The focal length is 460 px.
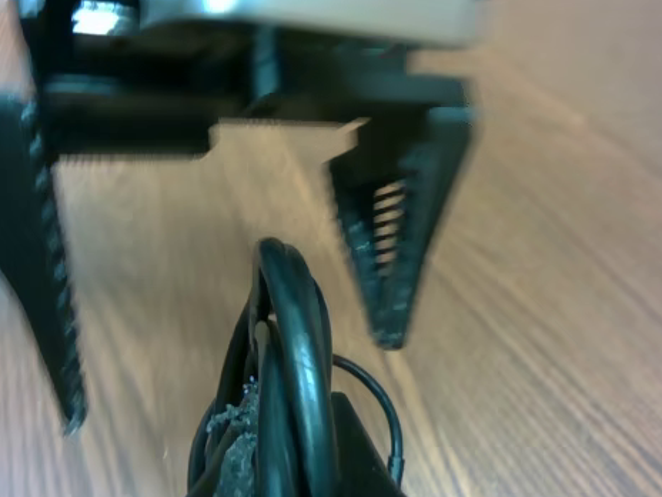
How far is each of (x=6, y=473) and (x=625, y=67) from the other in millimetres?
670

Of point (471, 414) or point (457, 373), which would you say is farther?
point (457, 373)

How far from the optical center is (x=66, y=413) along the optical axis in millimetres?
109

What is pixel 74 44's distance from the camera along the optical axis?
10.0 centimetres

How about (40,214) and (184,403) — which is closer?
(40,214)

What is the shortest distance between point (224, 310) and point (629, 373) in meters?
0.290

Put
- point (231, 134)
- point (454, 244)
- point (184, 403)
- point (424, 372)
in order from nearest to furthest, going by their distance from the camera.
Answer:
1. point (184, 403)
2. point (424, 372)
3. point (454, 244)
4. point (231, 134)

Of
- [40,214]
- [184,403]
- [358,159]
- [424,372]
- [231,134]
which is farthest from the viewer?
[231,134]

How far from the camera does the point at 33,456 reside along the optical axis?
25.4 centimetres

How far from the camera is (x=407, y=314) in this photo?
0.151 metres

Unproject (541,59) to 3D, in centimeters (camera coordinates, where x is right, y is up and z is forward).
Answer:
(28.4, 25.6, 63.4)

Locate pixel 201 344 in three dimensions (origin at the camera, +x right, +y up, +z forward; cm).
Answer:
(-8.8, -6.6, 31.3)

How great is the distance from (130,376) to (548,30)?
64.1 cm

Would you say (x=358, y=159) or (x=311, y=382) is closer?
(x=311, y=382)

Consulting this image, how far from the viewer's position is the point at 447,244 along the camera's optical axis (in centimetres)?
40.3

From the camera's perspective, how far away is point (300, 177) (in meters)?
0.449

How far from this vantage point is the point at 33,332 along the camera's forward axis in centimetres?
9.9

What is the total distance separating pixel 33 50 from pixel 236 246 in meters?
0.286

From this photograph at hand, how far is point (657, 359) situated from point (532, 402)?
11.0 cm

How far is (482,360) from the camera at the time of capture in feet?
1.072

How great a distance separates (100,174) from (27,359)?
0.640ft

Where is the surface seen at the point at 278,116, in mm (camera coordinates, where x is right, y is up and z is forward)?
(-14, 36, 125)

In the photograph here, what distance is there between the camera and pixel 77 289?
0.335 meters
